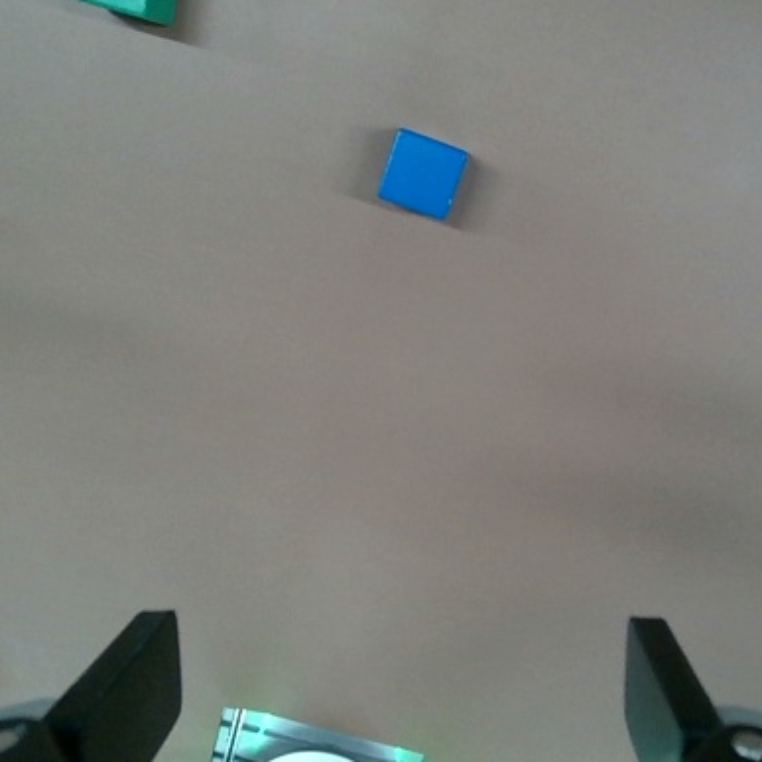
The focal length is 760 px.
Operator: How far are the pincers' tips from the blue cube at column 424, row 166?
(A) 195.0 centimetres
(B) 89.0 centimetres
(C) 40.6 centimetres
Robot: C
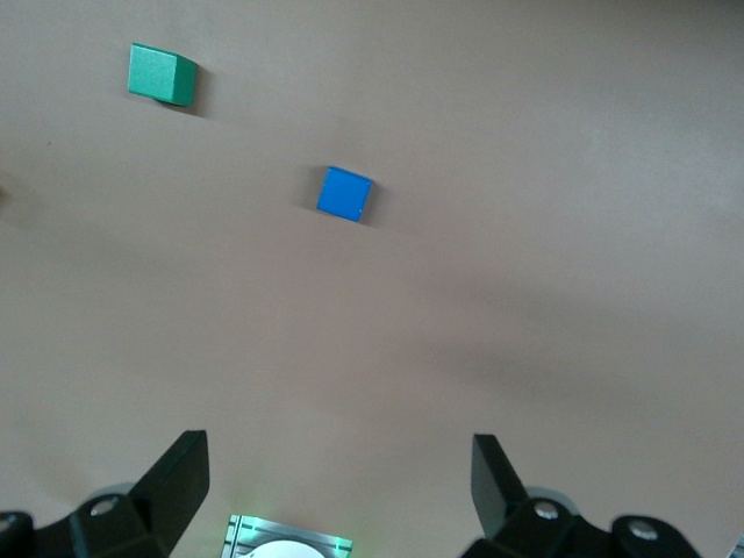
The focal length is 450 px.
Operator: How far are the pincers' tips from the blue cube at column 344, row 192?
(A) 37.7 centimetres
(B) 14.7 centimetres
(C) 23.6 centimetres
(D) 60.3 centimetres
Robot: A
